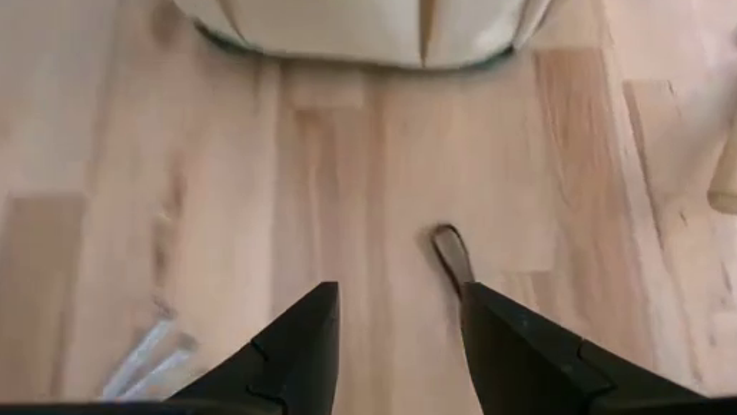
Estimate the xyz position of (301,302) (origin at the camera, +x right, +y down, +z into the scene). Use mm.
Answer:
(-13, 19, 91)

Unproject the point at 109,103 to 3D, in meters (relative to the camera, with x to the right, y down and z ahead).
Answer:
(-0.138, -0.055, 0.244)

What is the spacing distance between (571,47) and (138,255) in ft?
0.805

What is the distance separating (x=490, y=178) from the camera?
225mm

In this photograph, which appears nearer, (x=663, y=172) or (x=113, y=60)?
(x=663, y=172)

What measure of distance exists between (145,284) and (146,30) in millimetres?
146

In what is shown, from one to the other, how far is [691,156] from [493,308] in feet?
0.647

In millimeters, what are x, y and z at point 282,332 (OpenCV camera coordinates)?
(-14, 21, 76)

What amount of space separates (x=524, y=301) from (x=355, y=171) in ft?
0.324

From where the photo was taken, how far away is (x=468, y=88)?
242mm

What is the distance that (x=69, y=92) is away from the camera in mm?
248

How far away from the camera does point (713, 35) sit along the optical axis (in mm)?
250

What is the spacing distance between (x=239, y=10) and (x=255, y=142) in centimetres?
6.2

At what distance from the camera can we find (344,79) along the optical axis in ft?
0.807

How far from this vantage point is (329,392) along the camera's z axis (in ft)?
0.289

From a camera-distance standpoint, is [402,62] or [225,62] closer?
[402,62]

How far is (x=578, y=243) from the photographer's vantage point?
212 millimetres

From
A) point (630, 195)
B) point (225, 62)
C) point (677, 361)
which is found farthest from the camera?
point (225, 62)

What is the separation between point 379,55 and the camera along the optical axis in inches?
8.38

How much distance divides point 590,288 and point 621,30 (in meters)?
0.146

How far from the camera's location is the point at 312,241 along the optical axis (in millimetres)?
216

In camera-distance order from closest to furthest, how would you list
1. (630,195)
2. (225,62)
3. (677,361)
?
1. (677,361)
2. (630,195)
3. (225,62)

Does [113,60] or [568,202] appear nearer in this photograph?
[568,202]
